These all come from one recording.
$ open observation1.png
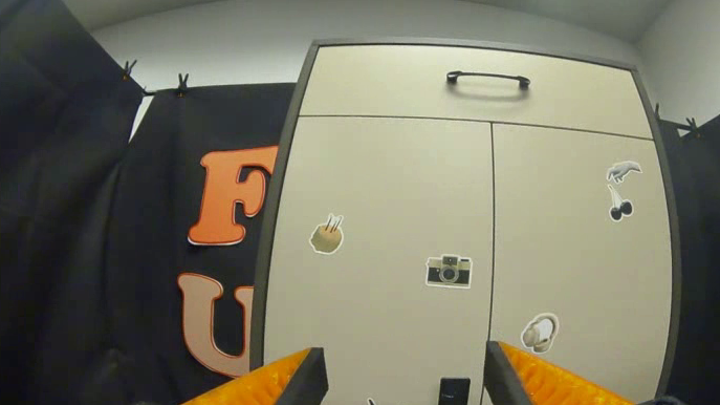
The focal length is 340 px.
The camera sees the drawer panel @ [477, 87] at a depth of forty-two centimetres.
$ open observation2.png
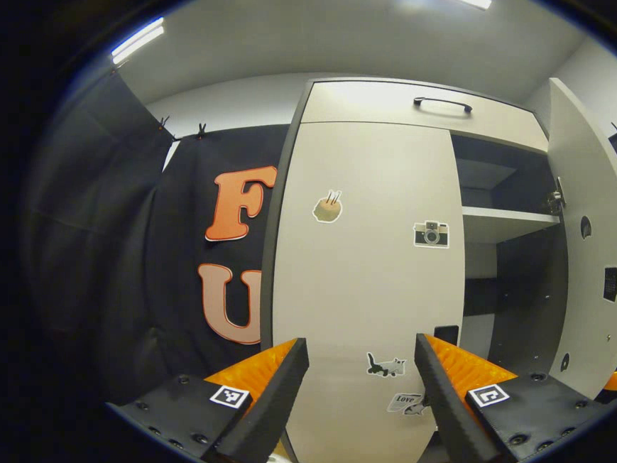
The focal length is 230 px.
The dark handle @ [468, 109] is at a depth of twenty-nine centimetres.
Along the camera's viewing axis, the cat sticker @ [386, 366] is twenty-three centimetres out.
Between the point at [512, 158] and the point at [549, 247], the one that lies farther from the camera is the point at [512, 158].
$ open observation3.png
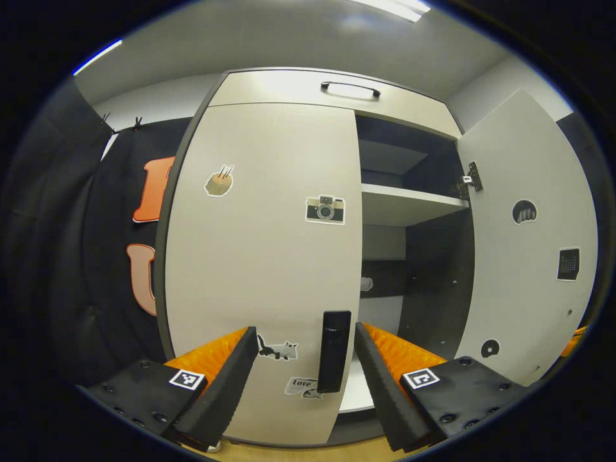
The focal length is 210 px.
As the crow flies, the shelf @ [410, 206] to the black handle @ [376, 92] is twenty-seven centimetres.
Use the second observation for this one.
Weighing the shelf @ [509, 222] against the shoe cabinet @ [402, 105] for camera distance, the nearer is the shelf.
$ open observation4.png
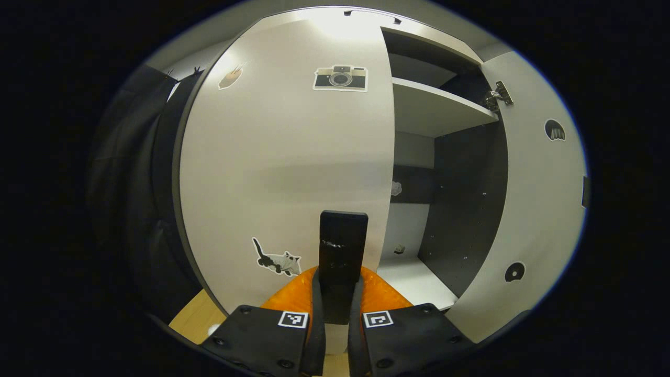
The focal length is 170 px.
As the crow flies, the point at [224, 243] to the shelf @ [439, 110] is thirty-eight centimetres.
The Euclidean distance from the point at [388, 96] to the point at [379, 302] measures nineteen centimetres.
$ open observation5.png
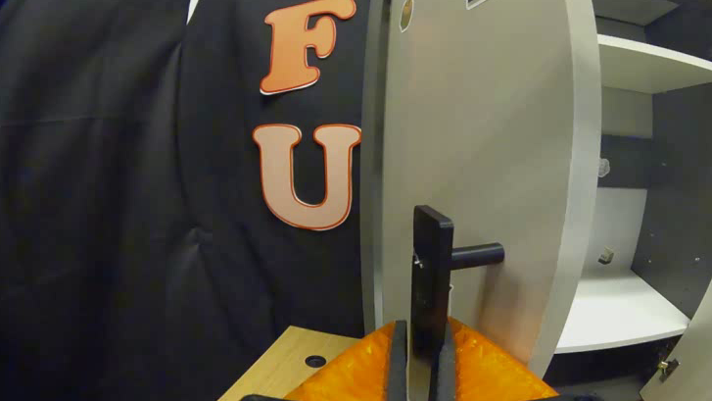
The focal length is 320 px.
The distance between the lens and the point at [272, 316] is one hundred one centimetres.
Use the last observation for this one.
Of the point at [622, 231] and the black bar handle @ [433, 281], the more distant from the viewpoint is the point at [622, 231].
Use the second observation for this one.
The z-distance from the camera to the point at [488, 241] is forty-four centimetres.
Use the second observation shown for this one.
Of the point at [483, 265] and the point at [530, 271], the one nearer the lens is the point at [530, 271].
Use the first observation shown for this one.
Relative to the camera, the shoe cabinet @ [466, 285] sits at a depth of thirty-four centimetres.
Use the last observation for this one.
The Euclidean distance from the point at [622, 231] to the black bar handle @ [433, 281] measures sixty-three centimetres.
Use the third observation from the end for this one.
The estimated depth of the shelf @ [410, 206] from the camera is thirty-five centimetres.
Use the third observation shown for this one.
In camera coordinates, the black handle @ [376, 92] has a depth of thirty centimetres.
